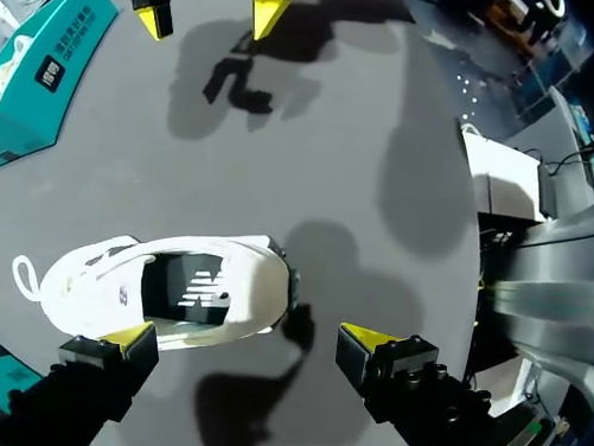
Q: How far does the spot at (110, 208) sit from the white shoe at (161, 292)?
A. 81.4cm
B. 14.1cm
C. 45.3cm
D. 25.3cm
A: B
Q: How far does the spot at (269, 120) sit from the spot at (274, 59)?
A. 24.6cm
B. 10.2cm
C. 15.8cm
A: B
Q: How far does the spot at (286, 237) sit from the spot at (190, 351)?
A. 44.8cm
B. 15.7cm
C. 31.6cm
D. 22.2cm
A: B
Q: How far does the spot at (343, 299) sit from the spot at (191, 288)?
A. 7.0cm
B. 14.3cm
A: B
Q: Tell me the distance between the camera and the white shoe at (161, 292).
A. 9.1cm
B. 2.1cm
C. 4.4cm
D. 18.8cm
A: D
Q: For this image, determine the depth of the spot at (286, 237).
A. 24.5cm
B. 11.0cm
C. 16.4cm
A: A
Q: What is the distance between the camera and the spot at (191, 288)?
A. 10.4cm
B. 19.0cm
A: B
